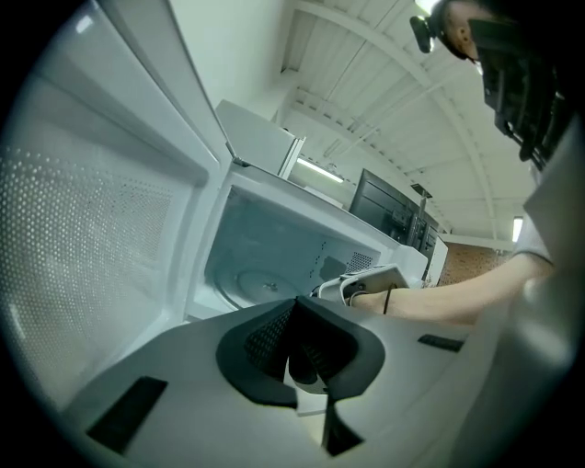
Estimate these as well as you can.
Looking at pixel x=175, y=311 and pixel x=384, y=225, the camera sits closer to pixel x=175, y=311.
Pixel x=282, y=164 lies at roughly 0.75 metres from the camera.
The actual distance between pixel x=394, y=203 and pixel x=175, y=311 is close to 1.50 metres.
Between pixel x=300, y=282 and pixel x=241, y=267, the one that lies farther from the camera is pixel x=300, y=282.
Pixel x=394, y=203 appears at a camera distance of 1.10 metres.
